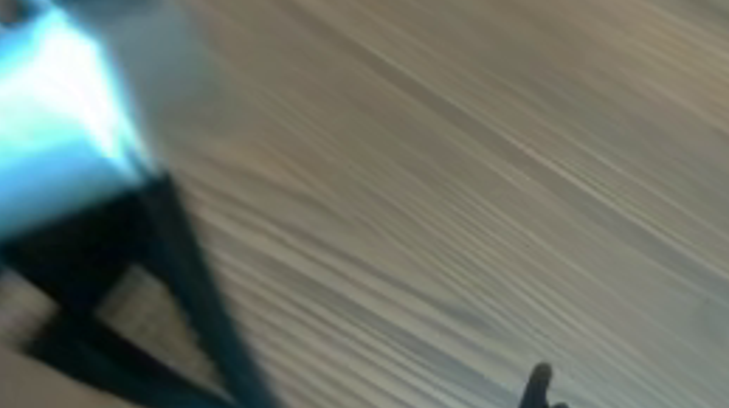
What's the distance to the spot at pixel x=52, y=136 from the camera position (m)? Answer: Roughly 0.162 m from the viewpoint.
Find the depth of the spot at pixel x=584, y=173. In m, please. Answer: I'd estimate 0.491 m.
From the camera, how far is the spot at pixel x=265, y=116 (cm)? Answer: Depth: 52.6 cm.
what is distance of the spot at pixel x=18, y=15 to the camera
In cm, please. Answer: 16.5 cm, roughly.
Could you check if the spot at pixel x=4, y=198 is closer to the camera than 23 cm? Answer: Yes
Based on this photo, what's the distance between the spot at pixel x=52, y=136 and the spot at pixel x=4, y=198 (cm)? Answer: I'd say 1.6 cm.
